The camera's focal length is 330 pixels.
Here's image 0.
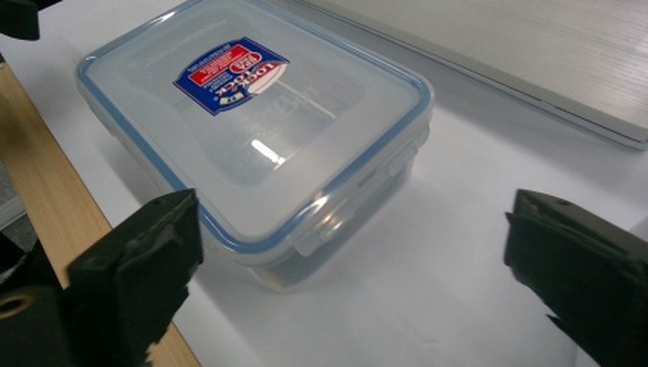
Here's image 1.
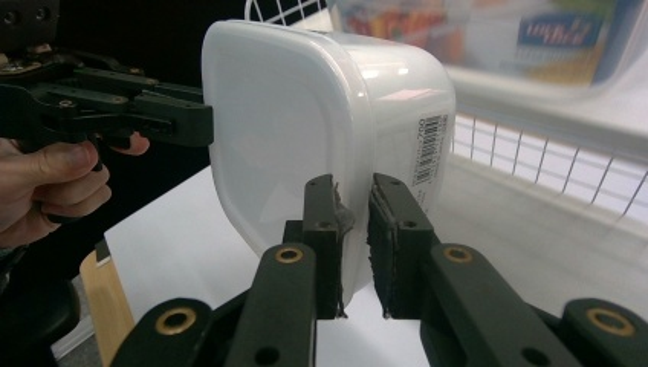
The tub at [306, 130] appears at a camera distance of 12.6 centimeters.
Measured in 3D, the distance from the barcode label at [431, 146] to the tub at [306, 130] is 5.1 centimeters.
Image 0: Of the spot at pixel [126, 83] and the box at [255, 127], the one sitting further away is the spot at pixel [126, 83].
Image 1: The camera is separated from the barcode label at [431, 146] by 13.4 centimeters.
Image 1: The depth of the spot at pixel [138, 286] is 40.8 centimeters.
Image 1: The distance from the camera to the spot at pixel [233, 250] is 41.3 centimeters.
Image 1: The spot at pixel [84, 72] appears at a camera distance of 19.3 centimeters.
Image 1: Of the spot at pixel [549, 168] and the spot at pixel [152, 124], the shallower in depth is the spot at pixel [152, 124].
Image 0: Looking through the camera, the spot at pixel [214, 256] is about 19.9 centimeters away.
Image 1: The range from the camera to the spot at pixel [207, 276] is 39.2 centimeters.
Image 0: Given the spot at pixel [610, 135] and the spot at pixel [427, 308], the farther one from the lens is the spot at pixel [610, 135].
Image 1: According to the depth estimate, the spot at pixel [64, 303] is 37.8 centimeters from the camera.
